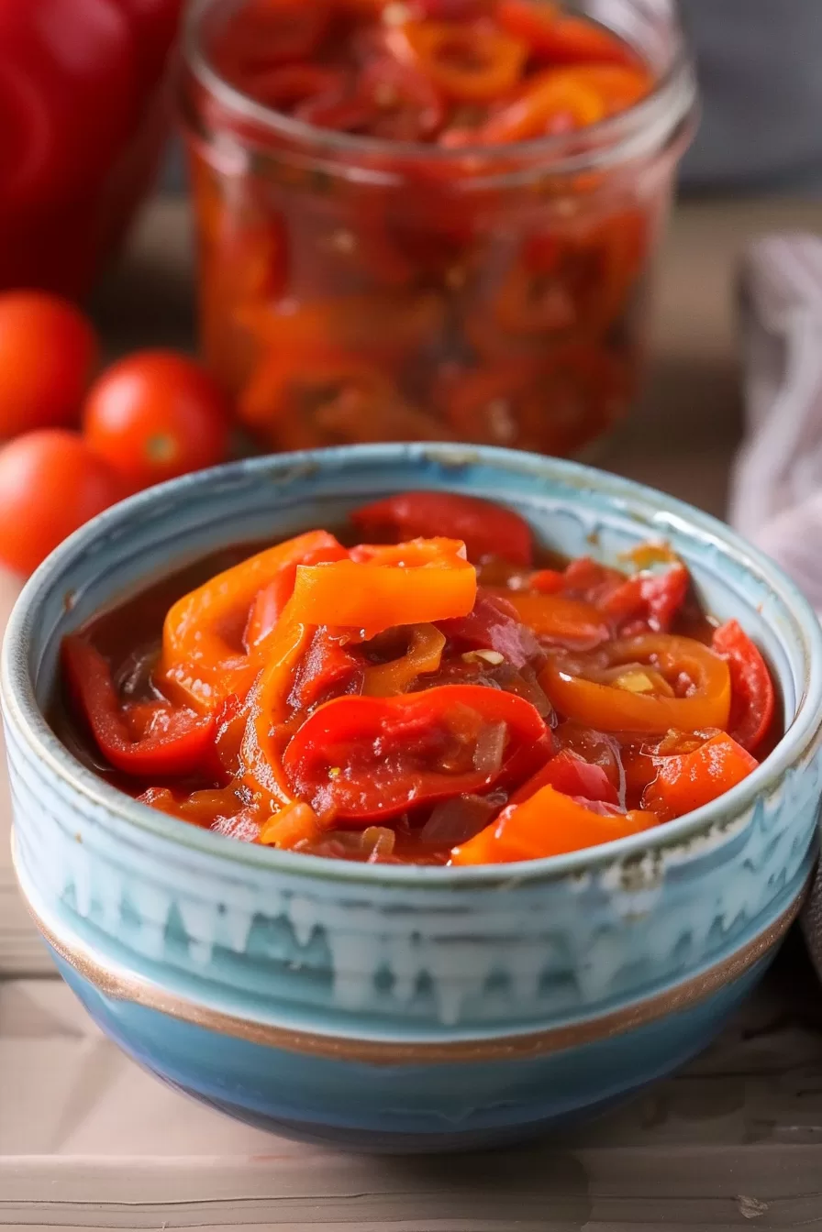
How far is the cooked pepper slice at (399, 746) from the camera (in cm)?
60.4
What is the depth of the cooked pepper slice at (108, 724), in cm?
61.7
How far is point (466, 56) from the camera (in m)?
0.75
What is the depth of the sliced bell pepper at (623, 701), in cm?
61.8
